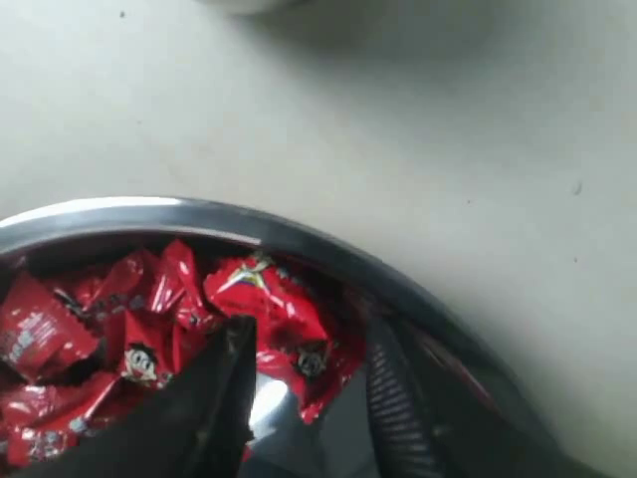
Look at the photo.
From the tips of the fingers, how far forward along the approach axis is the red candy at (43, 339)? Tell me briefly.
=> About 0.023 m along the axis.
Where does the red candy at (43, 339) sit, left or right, with respect to the gripper? Tell me briefly.
=> Left!
